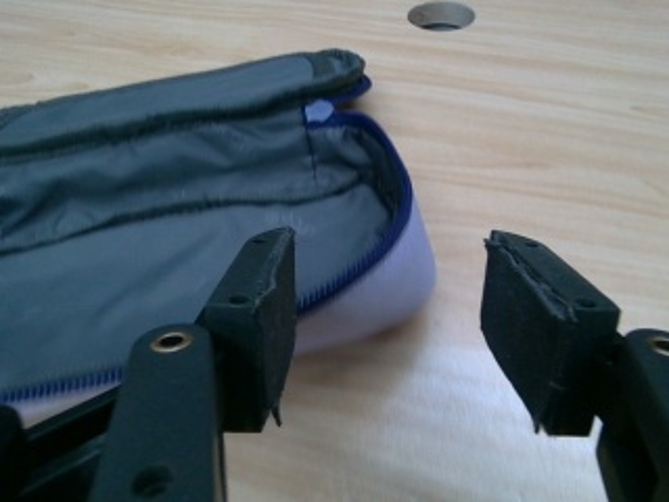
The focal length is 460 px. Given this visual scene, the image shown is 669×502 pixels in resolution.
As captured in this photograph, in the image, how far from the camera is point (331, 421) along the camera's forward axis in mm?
153

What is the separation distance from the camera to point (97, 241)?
0.680 ft

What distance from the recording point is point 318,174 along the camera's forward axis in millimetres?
212

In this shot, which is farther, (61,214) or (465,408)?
(61,214)

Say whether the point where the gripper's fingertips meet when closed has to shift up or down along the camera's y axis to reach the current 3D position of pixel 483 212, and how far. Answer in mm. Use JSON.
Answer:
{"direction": "up", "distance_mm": 24}

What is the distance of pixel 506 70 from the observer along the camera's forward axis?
27.8cm

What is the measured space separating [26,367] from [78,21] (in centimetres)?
32.2

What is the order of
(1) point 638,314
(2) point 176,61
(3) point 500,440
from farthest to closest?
(2) point 176,61
(1) point 638,314
(3) point 500,440

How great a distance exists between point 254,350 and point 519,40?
30.8cm

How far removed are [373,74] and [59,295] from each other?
0.699ft

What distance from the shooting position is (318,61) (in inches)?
8.94

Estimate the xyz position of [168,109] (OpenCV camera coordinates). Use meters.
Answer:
(-0.077, -0.066, 0.214)

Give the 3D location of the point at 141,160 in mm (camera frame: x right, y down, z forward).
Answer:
(-89, -42, 213)

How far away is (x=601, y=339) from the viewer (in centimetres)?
7.0

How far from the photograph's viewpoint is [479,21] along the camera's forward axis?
320 millimetres

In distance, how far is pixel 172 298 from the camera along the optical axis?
18.6 cm

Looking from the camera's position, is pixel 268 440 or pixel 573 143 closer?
pixel 268 440

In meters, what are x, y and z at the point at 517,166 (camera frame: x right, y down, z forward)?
(0.092, -0.042, 0.223)

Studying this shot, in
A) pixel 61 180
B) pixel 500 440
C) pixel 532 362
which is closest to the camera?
pixel 532 362

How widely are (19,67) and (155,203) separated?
0.217 m

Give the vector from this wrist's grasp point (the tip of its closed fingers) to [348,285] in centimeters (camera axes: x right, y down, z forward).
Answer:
(-1.0, 0.3, 1.2)

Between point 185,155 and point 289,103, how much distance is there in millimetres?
54

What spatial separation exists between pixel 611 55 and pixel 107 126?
29.5 centimetres

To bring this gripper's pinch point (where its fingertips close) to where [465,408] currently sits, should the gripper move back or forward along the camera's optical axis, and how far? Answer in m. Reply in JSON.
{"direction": "forward", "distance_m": 0.039}

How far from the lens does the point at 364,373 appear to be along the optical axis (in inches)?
6.41

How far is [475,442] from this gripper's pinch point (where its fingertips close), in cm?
7.1
